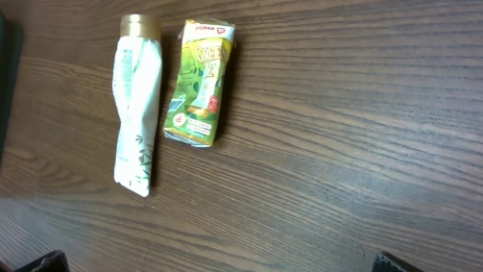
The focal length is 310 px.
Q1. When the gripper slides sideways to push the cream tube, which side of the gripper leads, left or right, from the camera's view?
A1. Left.

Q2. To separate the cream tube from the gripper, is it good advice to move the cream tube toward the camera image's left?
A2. Yes.

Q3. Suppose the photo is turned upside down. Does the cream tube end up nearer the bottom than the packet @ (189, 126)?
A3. Yes.

